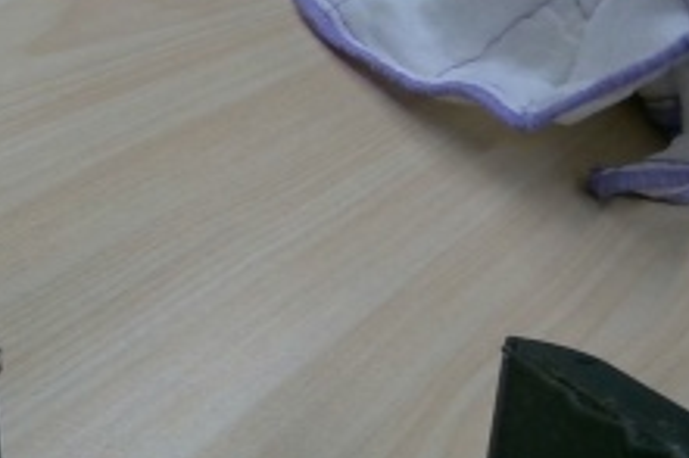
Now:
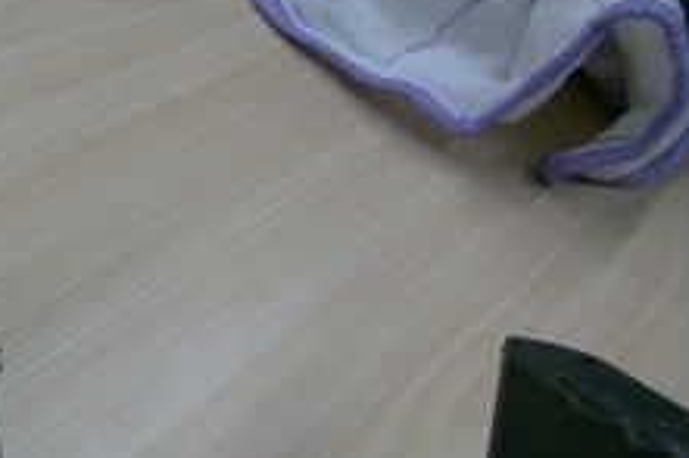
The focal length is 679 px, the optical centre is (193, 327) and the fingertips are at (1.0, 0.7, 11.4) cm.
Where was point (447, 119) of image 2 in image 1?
[504, 113]
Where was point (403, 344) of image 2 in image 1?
[451, 355]
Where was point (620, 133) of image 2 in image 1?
[676, 155]
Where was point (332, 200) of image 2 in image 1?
[380, 211]
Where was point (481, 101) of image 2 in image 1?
[541, 98]
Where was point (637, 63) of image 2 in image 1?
out of view
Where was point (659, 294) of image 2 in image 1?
out of view
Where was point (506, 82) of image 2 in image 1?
[564, 85]
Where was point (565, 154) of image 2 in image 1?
[618, 169]
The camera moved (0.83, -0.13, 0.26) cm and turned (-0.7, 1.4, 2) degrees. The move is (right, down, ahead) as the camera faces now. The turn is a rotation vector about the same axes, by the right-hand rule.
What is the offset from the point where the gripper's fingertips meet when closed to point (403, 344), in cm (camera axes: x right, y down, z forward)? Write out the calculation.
Match in image 1: (451, 355)
Lens distortion: small
Corrected for the turn = (451, 355) rotated by (0.7, -1.4, -2) degrees = (433, 338)
Parallax in x = 433 − 403 = 30 px
Pixels from centre = 433 − 193 = 240 px
Depth = (focal length × move right − pixels from centre × move ahead) ÷ parallax = (679 × 0.83 − 240 × 0.26) ÷ 30 = (563.57 − 62.4) ÷ 30 = 501.17 ÷ 30 = 16.7 cm
Right of the camera = (x − centre x) × depth ÷ focal length = (403 − 193) × 16.7 ÷ 679 = 5.2 cm
Down from the camera = (y − centre y) × depth ÷ focal length = (344 − 327) × 16.7 ÷ 679 = 0.4 cm
From the fingertips = (right, down, depth) − fingertips = (5.2, 0.4, 16.7) − (1.0, 0.7, 11.4) = (4.2, -0.3, 5.3) cm
Would the fingertips close on that exact spot? no
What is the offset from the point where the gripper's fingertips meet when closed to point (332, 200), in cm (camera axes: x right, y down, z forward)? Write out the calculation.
Match in image 1: (380, 211)
Lens distortion: small
Corrected for the turn = (380, 211) rotated by (0.7, -1.4, -2) degrees = (358, 197)
Parallax in x = 358 − 332 = 26 px
Pixels from centre = 358 − 193 = 165 px
Depth = (focal length × move right − pixels from centre × move ahead) ÷ parallax = (679 × 0.83 − 165 × 0.26) ÷ 26 = (563.57 − 42.9) ÷ 26 = 520.67 ÷ 26 = 20.0 cm
Right of the camera = (x − centre x) × depth ÷ focal length = (332 − 193) × 20.0 ÷ 679 = 4.1 cm
Down from the camera = (y − centre y) × depth ÷ focal length = (200 − 327) × 20.0 ÷ 679 = -3.7 cm
From the fingertips = (right, down, depth) − fingertips = (4.1, -3.7, 20.0) − (1.0, 0.7, 11.4) = (3.1, -4.4, 8.6) cm
Would the fingertips close on that exact spot? no
